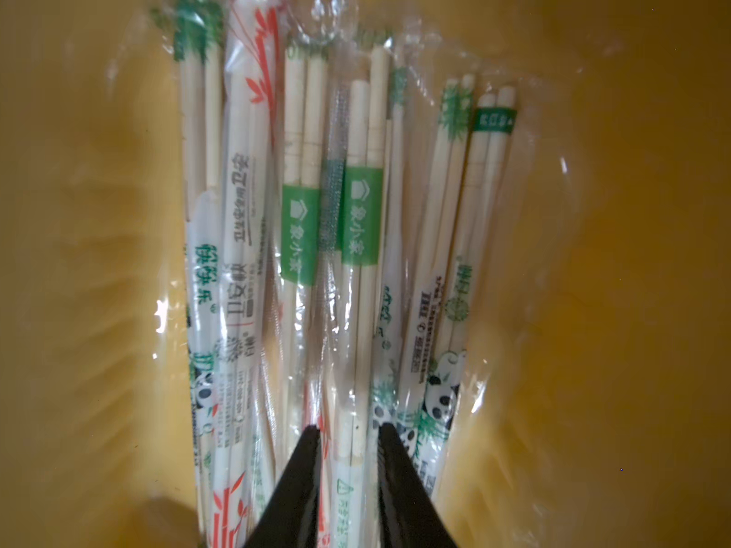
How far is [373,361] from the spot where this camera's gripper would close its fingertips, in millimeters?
24

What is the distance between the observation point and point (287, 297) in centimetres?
9.6

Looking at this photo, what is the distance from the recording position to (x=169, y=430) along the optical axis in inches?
5.01

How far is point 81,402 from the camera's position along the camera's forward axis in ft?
0.326

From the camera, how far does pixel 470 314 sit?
0.344 feet

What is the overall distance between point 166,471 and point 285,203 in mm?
127

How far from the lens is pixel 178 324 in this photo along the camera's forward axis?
114 millimetres

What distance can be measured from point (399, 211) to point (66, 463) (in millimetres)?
134

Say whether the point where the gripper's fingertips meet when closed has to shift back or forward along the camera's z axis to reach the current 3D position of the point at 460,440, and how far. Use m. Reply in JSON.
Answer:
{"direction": "forward", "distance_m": 0.027}

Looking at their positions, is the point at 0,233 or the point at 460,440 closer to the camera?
the point at 0,233

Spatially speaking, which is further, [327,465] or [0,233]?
[327,465]

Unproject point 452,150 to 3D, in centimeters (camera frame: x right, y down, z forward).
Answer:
(2.5, -3.4, 9.1)

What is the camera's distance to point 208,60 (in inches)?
3.10

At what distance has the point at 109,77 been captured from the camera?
8.4cm

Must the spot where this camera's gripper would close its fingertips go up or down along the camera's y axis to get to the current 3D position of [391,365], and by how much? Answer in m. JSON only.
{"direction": "up", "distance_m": 0.022}

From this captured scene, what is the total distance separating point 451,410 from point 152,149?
0.421 feet

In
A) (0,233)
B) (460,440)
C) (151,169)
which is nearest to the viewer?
(0,233)

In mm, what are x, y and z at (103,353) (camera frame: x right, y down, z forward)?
(-90, 25, 103)

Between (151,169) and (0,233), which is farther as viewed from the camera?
(151,169)

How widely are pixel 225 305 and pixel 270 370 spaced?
0.092ft

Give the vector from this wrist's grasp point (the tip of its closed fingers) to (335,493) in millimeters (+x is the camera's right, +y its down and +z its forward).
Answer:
(-8, 24, 16)

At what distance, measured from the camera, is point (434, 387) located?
0.352ft

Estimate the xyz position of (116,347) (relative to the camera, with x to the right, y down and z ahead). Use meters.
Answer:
(-0.090, 0.025, 0.108)

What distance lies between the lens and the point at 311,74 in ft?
0.275

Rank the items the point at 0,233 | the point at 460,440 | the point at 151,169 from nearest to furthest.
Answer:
the point at 0,233 → the point at 151,169 → the point at 460,440

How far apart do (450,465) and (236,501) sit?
8.7 centimetres
